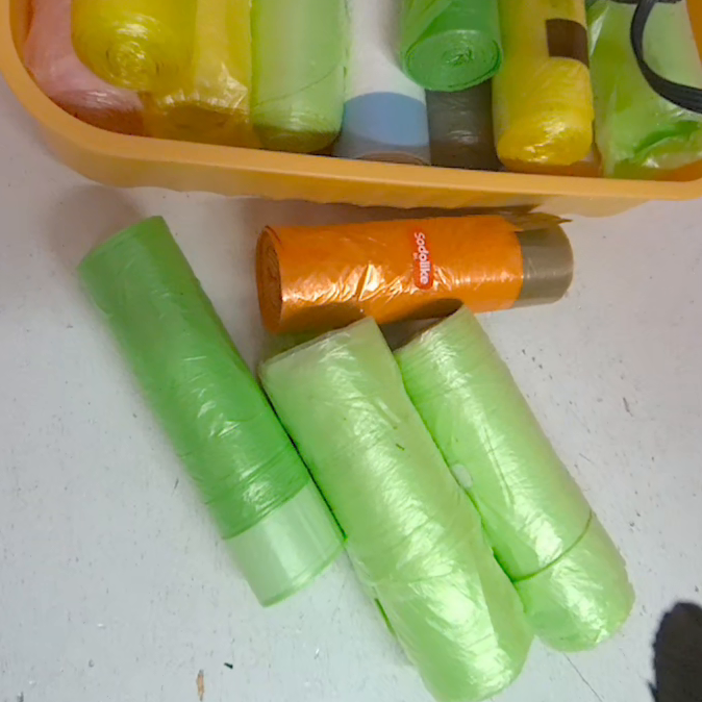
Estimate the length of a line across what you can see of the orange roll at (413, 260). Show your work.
Real span ≈ 4.2 cm
Opposite edges: (410, 219), (419, 319)
Span in the image = √((419 − 410)² + (319 − 219)²) = 100 px
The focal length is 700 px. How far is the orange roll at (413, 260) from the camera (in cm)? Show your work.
Depth = focal length × real span ÷ span in the image = 700 × 4.2 ÷ 100 = 29.4 cm
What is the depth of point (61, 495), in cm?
27.8
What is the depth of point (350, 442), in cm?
26.9
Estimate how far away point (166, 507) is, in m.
0.288
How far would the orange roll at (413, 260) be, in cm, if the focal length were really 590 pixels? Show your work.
Depth = focal length × real span ÷ span in the image = 590 × 4.2 ÷ 100 = 24.8 cm
